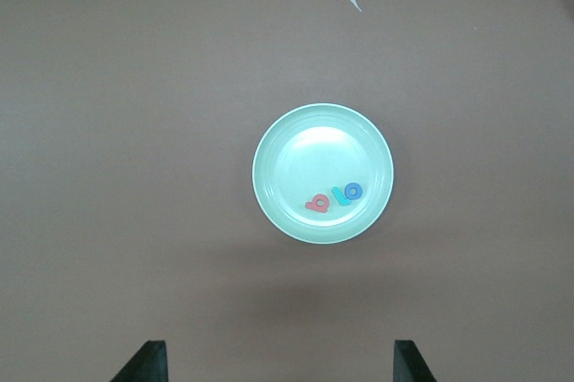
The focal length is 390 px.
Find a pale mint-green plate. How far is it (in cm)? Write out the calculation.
Pixel: (321, 150)
Opposite edges: (252, 173), (392, 173)
Span in pixels = 392 - 252 = 140 px
Real span ~ 19.6 cm
Depth = focal length * real span / span in pixels = 390 * 19.6 / 140 = 54.6 cm
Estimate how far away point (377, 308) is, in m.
0.587
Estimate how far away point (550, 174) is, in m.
0.556
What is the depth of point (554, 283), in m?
0.577
